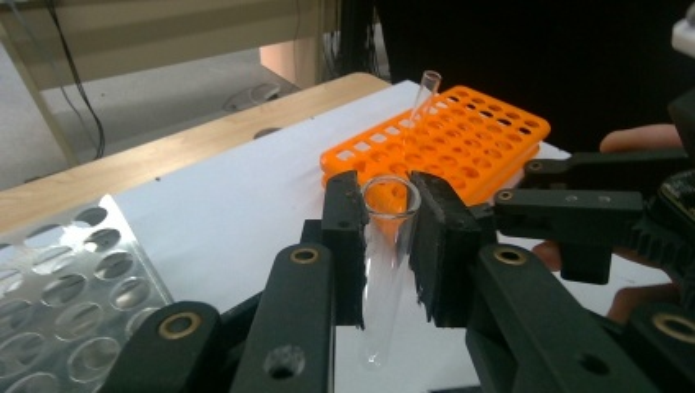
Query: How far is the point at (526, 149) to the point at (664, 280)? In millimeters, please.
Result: 157 mm
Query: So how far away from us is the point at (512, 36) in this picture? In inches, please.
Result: 39.5 in
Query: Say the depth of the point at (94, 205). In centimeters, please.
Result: 22.3 cm
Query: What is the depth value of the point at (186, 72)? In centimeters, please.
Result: 216.9 cm
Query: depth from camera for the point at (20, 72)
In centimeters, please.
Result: 112.7 cm
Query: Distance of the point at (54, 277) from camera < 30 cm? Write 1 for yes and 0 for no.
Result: 1
